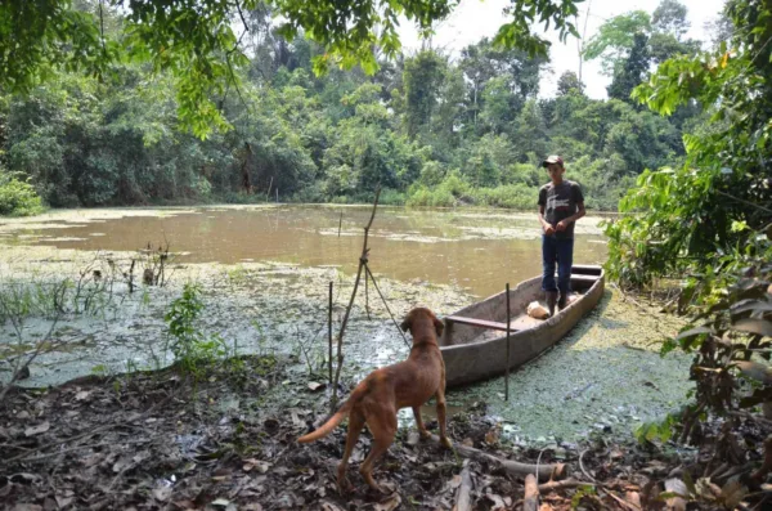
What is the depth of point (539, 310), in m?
5.668
